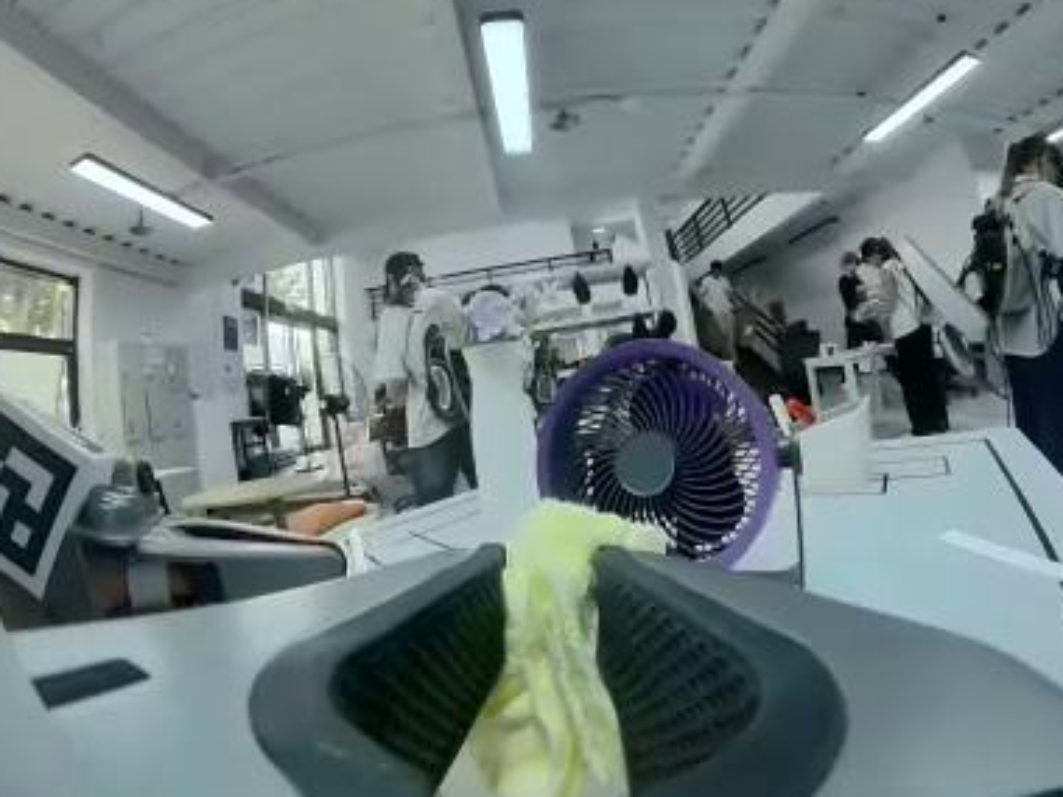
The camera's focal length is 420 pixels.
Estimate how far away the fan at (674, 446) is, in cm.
25.2
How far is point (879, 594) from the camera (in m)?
0.21
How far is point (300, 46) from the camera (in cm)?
178.7
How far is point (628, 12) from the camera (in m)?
2.06
